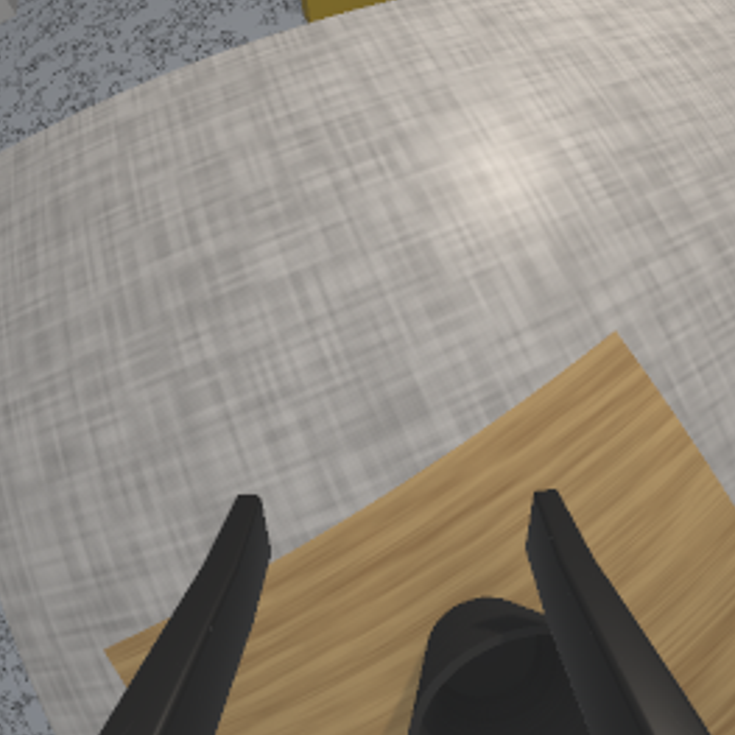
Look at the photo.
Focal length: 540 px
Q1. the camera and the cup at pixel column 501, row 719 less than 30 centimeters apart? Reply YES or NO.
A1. YES

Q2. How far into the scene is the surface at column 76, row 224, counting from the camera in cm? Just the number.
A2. 27.5

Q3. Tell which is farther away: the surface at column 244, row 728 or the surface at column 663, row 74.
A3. surface at column 663, row 74

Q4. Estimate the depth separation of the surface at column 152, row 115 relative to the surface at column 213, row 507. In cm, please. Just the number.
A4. 4.7

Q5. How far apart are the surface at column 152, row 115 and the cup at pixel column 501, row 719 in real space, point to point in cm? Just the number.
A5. 36.7

